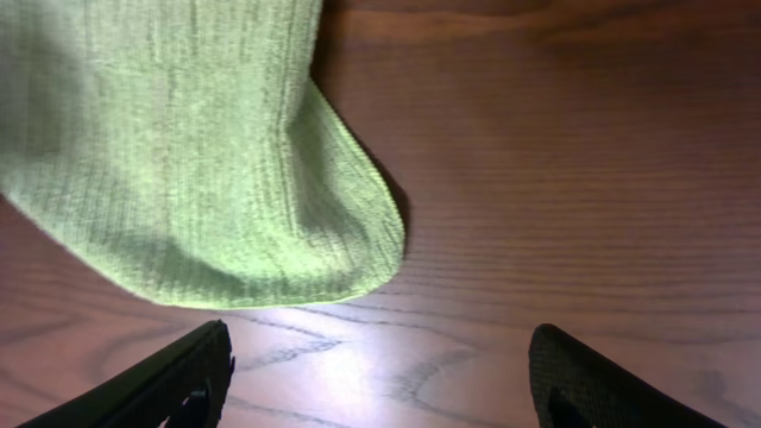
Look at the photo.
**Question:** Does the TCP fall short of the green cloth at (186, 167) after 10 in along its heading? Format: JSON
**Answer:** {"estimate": false}

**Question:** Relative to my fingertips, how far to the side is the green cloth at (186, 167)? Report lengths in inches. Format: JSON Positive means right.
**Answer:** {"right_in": -4.8}

